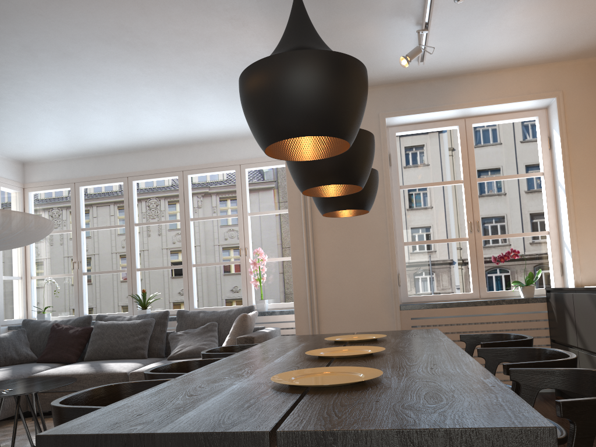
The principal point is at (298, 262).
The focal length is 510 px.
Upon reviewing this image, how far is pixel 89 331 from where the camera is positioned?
527 cm

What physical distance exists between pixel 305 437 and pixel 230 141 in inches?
205

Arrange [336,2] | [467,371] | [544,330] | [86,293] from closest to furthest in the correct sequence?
[467,371] < [336,2] < [544,330] < [86,293]

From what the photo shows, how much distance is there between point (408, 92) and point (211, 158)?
2.40 metres

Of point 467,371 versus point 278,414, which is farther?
point 467,371

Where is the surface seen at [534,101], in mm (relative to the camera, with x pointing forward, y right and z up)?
(4425, 2034, 1381)

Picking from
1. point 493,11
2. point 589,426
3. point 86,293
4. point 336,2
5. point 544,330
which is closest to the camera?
point 589,426

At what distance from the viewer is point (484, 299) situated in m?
4.62

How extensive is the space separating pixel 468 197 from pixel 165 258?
61.1m

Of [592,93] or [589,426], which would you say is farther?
[592,93]

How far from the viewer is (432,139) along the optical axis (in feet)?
178

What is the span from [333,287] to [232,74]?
2002 millimetres

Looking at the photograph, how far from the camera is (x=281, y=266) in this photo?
6000 centimetres

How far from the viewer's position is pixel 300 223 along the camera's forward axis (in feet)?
15.4

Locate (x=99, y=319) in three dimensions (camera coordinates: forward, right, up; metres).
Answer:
(5.40, -2.09, -0.60)

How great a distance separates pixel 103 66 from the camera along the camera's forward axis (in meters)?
3.92

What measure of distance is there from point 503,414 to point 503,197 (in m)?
52.4

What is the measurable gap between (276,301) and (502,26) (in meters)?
56.6

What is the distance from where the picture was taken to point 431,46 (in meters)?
3.93

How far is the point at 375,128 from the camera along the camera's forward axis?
463 centimetres

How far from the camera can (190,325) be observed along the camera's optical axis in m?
5.12

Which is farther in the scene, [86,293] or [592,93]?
[86,293]

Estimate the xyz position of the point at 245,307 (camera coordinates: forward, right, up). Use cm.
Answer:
(516, -52, -45)
